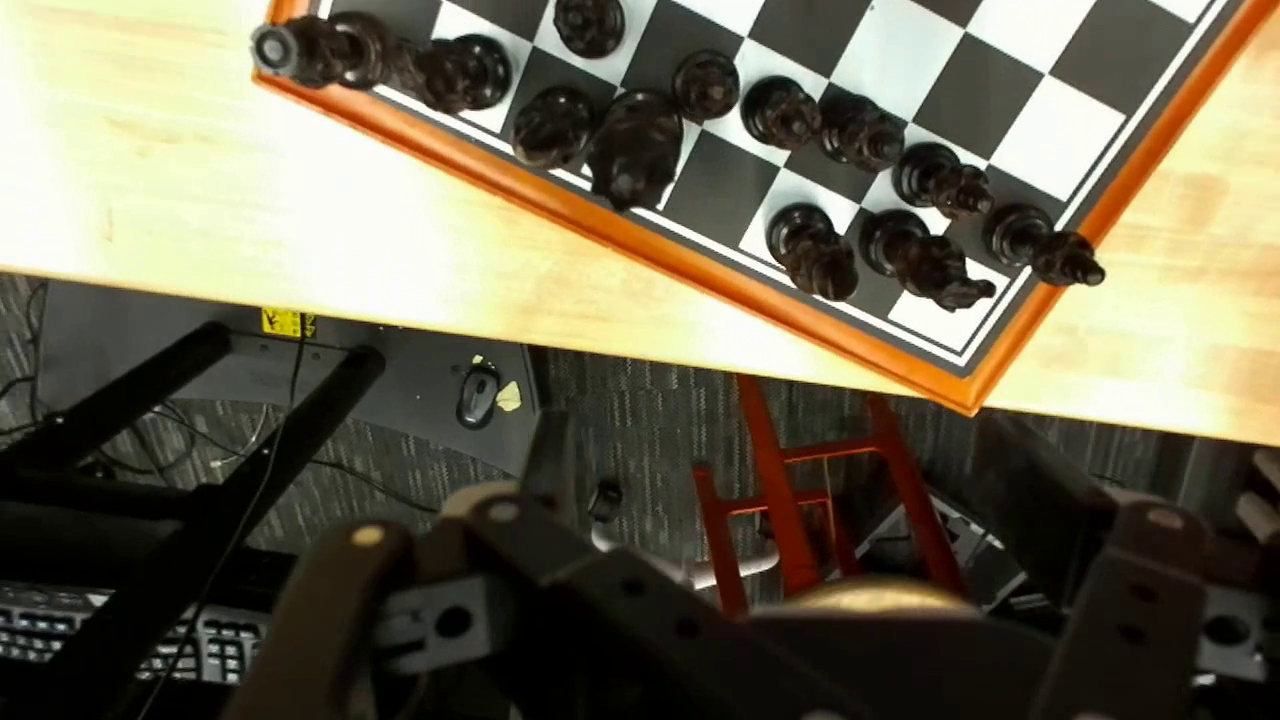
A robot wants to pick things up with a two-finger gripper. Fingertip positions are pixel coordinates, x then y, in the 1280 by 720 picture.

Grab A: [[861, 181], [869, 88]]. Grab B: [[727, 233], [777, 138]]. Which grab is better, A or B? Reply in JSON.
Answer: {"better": "A", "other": "misses"}

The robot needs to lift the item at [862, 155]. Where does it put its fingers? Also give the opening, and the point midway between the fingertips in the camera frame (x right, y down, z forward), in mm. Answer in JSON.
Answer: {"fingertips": [[832, 185], [888, 83]], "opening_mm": 43, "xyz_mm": [87, -90, 292]}

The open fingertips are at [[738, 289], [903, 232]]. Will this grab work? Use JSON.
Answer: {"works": true}

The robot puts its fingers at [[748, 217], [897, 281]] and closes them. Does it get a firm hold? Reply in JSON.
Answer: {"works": true}

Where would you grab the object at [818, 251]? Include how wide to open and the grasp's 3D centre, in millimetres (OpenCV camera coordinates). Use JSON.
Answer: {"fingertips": [[816, 211], [816, 308]], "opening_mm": 39, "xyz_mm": [68, -39, 285]}

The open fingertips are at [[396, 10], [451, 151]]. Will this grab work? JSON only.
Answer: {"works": false, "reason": "blocked"}

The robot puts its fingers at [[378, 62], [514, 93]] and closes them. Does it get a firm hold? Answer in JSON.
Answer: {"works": false, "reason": "blocked"}

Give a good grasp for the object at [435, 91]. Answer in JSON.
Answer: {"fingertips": [[432, 5], [478, 148]]}

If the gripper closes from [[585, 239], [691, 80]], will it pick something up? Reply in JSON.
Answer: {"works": true}

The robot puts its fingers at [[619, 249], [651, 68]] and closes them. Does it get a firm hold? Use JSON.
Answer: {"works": true}

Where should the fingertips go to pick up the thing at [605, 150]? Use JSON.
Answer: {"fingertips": [[564, 127], [703, 184]]}

